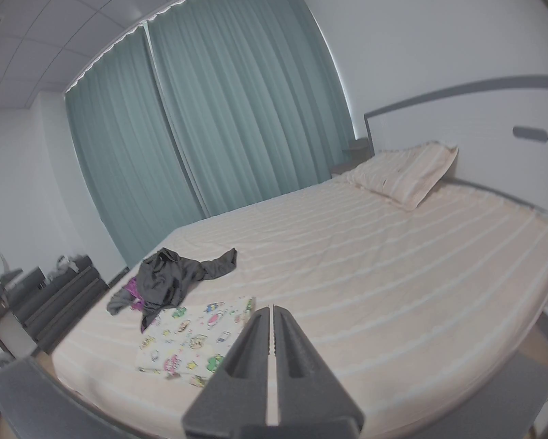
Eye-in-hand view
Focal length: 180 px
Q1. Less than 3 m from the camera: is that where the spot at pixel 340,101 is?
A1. Yes.

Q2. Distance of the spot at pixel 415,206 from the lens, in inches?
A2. 24.1 in.

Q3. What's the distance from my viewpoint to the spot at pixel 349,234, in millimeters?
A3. 623 mm.

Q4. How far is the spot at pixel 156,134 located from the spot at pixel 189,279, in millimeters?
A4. 1753 mm.

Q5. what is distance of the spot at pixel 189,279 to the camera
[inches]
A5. 23.3 in.

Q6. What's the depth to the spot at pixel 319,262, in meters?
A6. 0.539 m.

